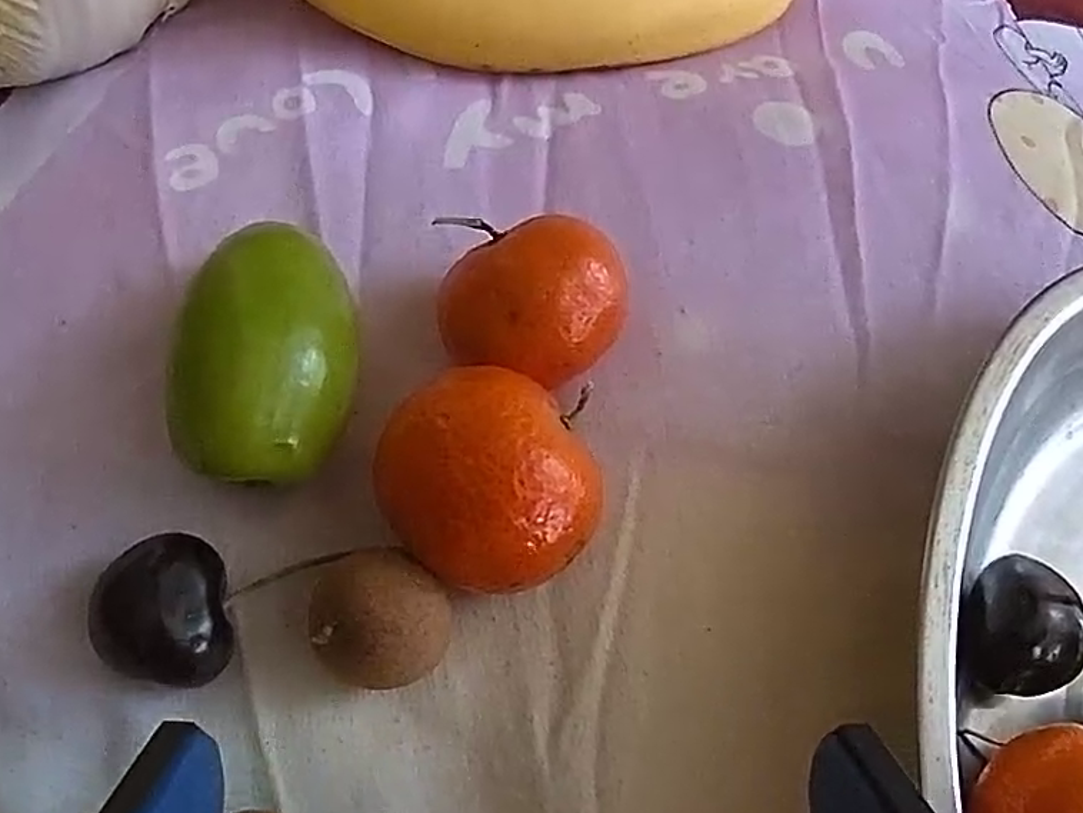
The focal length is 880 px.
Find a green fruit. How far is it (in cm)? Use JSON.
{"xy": [265, 336], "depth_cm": 14.5}
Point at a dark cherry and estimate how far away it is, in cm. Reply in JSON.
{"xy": [160, 626], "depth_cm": 14.0}
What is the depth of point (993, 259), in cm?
19.7
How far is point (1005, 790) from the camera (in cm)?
13.8
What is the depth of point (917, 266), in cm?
19.5
